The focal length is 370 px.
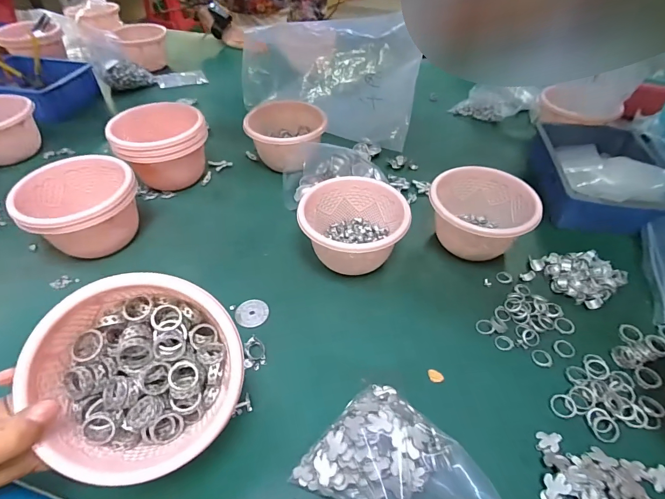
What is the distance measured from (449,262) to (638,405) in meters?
0.27

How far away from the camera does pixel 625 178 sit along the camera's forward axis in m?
0.56

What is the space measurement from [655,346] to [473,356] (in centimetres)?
23.2

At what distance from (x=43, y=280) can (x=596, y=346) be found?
0.74 m

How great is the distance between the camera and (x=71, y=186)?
558 mm

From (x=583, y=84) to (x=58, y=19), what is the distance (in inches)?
56.78

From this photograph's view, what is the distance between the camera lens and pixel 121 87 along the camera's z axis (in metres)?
0.93

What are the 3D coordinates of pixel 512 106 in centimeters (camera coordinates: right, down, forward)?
(39.9, -31.5, 80.2)

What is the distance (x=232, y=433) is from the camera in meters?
0.39

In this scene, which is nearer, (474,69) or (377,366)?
(377,366)

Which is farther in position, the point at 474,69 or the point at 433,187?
the point at 474,69

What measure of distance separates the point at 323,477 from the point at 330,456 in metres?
0.02

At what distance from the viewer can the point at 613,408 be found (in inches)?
15.26

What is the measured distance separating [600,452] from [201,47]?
1.57m

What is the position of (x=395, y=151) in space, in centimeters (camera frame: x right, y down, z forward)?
(13.0, -20.1, 74.6)

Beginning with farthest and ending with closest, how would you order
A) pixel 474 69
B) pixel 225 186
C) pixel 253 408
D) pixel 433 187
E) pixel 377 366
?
pixel 474 69 > pixel 225 186 > pixel 433 187 > pixel 377 366 > pixel 253 408

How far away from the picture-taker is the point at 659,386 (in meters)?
0.40

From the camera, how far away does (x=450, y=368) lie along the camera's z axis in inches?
16.91

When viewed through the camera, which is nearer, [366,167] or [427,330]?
[427,330]

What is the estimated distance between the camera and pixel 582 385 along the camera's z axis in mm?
403

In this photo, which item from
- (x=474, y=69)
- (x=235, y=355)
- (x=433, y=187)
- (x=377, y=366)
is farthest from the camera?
(x=474, y=69)

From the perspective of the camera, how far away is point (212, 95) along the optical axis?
957 millimetres

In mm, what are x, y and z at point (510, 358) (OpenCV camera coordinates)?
(215, 131, 433)
